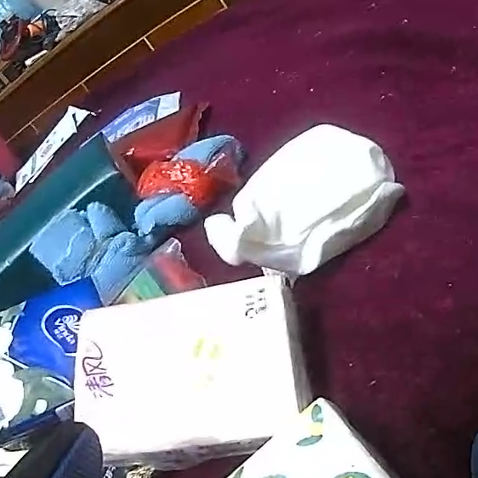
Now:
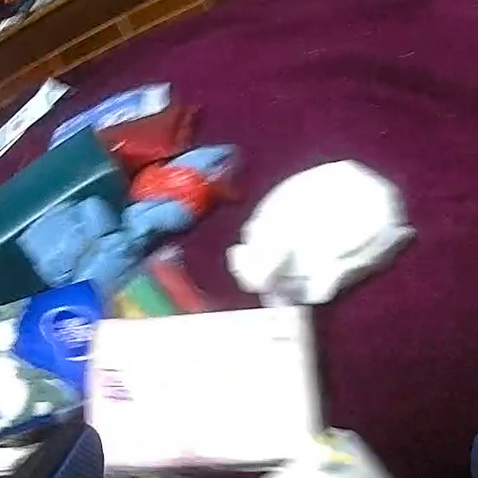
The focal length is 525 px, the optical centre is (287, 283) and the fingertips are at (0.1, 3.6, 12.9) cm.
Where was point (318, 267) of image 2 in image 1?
[302, 234]
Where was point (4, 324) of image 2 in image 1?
[4, 327]
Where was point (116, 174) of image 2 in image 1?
[123, 176]
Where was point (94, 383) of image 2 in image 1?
[79, 372]
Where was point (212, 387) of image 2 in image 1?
[190, 365]
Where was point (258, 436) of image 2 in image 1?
[242, 415]
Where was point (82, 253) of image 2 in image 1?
[90, 255]
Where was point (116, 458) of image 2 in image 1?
[106, 449]
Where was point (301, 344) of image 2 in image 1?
[285, 316]
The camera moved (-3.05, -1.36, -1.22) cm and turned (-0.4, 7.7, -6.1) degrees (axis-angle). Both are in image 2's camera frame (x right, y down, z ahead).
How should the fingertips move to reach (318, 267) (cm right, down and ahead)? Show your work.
Same point in image 1: (302, 234)
Lens distortion: small
Corrected for the turn = (302, 234) rotated by (0.4, -7.7, 6.1) degrees = (237, 228)
Shift in x = 237 - 318 = -81 px
Pixels from centre = 237 - 287 = -50 px
Depth = (focal length * move right - pixels from centre * move ahead) / shift = (525 * (-3.05) - (-50) * (-1.22)) / (-81) = (-1601.25 - 61) / (-81) = -1662.25 / (-81) = 20.5 cm
Right of the camera = (x - centre x) * depth / focal length = (318 - 287) * 20.5 / 525 = 1.2 cm
Down from the camera = (y - centre y) * depth / focal length = (267 - 283) * 20.5 / 525 = -0.6 cm
Offset = (right, down, depth) - fingertips = (1.2, -0.6, 20.5) - (0.1, 3.6, 12.9) = (1.1, -4.2, 7.6) cm
Would closing now pinch that exact spot? no
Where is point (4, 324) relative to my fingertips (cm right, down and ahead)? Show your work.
Same point in image 1: (4, 327)
Lens distortion: large, but it has little effect on this depth
Corrected for the turn = (4, 327) rotated by (0.4, -7.7, 6.1) degrees = (-98, 290)
Shift in x = -98 - 4 = -102 px
Pixels from centre = -98 - 287 = -385 px
Depth = (focal length * move right - pixels from centre * move ahead) / shift = (525 * (-3.05) - (-385) * (-1.22)) / (-102) = (-1601.25 - 469.7) / (-102) = -2070.95 / (-102) = 20.3 cm
Right of the camera ≈ -12.2 cm
Down from the camera ≈ 1.8 cm
Offset = (right, down, depth) - fingertips = (-12.2, 1.8, 20.3) - (0.1, 3.6, 12.9) = (-12.3, -1.8, 7.4) cm
Would closing now pinch that exact spot? no
